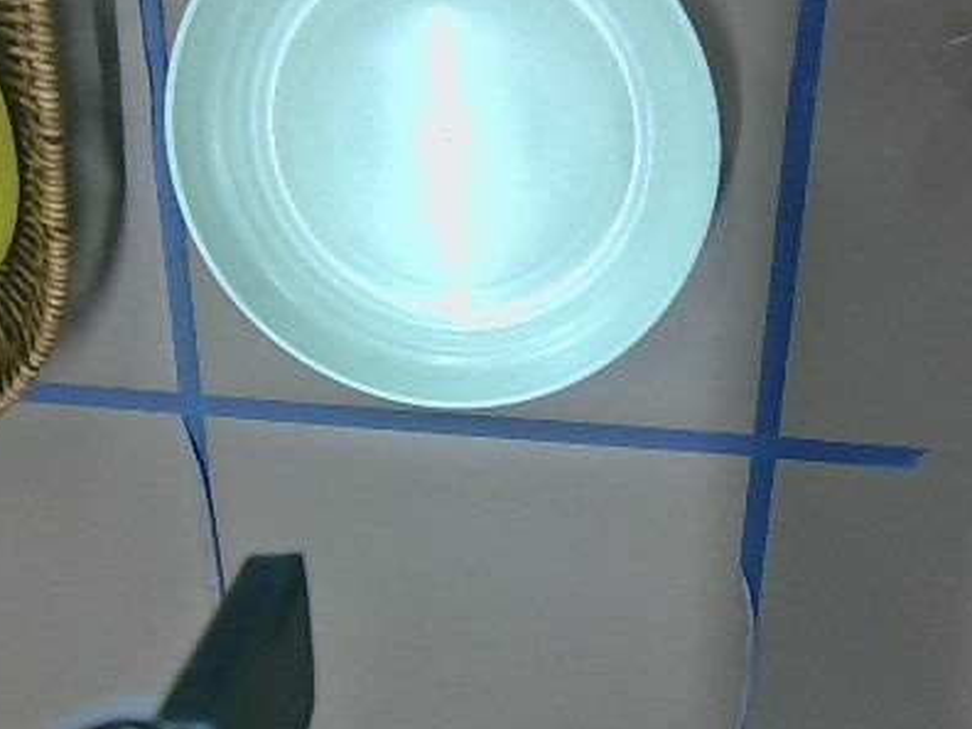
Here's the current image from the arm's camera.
The left-right offset of the plate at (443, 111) with respect to the end effector is 6.3 cm left.
In the gripper frame, the vertical correction needed to align with the plate is 5.2 cm up.
Looking down the gripper's axis, the fingertips are behind the plate by 27.2 cm.
